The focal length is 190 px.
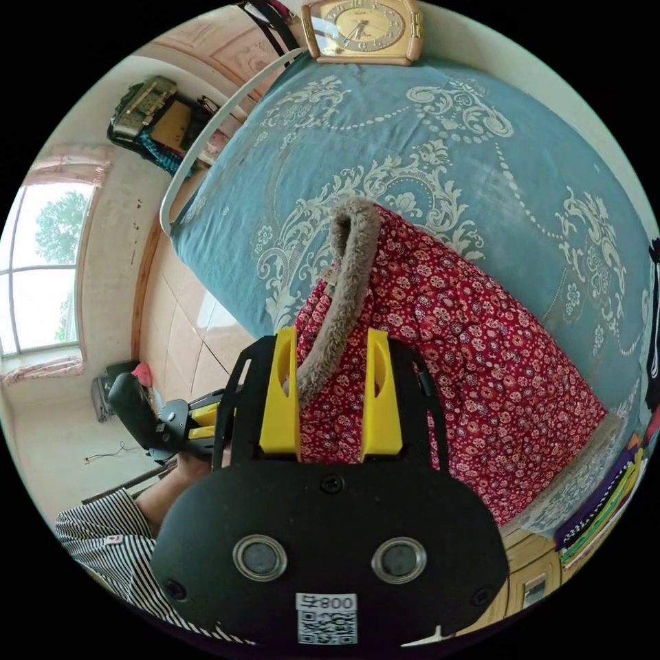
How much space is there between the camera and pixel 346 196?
30.1cm

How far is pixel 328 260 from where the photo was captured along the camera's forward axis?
0.324 meters
